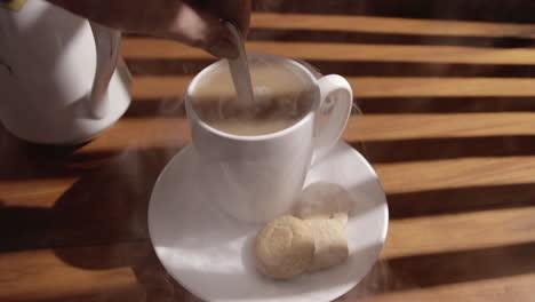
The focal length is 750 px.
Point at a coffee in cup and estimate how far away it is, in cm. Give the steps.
Pixel: (266, 104)
Opposite edges: (192, 104), (316, 92)
Size in the image = sqrt((316 - 192)**2 + (104 - 92)**2) = 125 px
Real size ~ 7.6 cm
Distance = focal length * real size / size in the image = 750 * 7.6 / 125 = 45.6 cm
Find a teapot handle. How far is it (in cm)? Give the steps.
Pixel: (103, 66)
Opposite edges: (97, 118), (108, 28)
Size in the image = sqrt((108 - 97)**2 + (118 - 28)**2) = 91 px
Real size ~ 5.8 cm
Distance = focal length * real size / size in the image = 750 * 5.8 / 91 = 47.8 cm
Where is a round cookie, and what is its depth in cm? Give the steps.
Pixel: (284, 247)
Opposite edges: (265, 275), (302, 221)
Size in the image = sqrt((302 - 265)**2 + (275 - 221)**2) = 65 px
Real size ~ 3.8 cm
Distance = focal length * real size / size in the image = 750 * 3.8 / 65 = 43.8 cm
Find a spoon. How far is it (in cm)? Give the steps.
Pixel: (240, 70)
Opposite edges: (233, 24), (246, 106)
Size in the image = sqrt((246 - 233)**2 + (106 - 24)**2) = 83 px
Real size ~ 5.0 cm
Distance = focal length * real size / size in the image = 750 * 5.0 / 83 = 45.2 cm
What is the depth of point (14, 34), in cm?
46.7
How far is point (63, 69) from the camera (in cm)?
49.4
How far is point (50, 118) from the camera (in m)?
0.52
